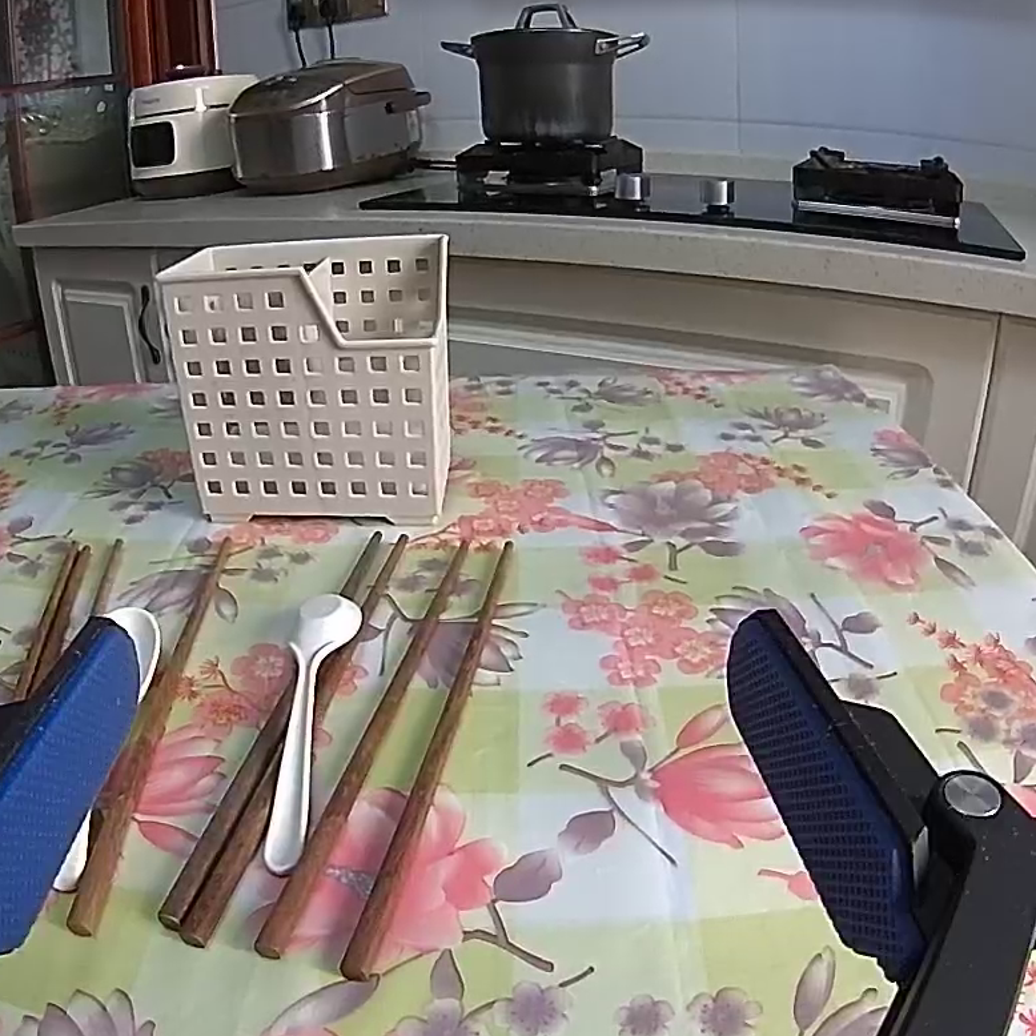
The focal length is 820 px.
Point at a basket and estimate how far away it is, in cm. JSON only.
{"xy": [306, 352], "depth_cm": 42.4}
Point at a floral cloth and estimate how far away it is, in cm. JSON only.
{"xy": [617, 1012], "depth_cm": 18.4}
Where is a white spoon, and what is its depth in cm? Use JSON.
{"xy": [329, 622], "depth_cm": 33.7}
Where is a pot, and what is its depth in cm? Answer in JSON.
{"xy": [543, 81], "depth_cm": 102.5}
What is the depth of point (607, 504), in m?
0.47
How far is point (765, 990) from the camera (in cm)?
18.3
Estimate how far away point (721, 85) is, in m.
1.23
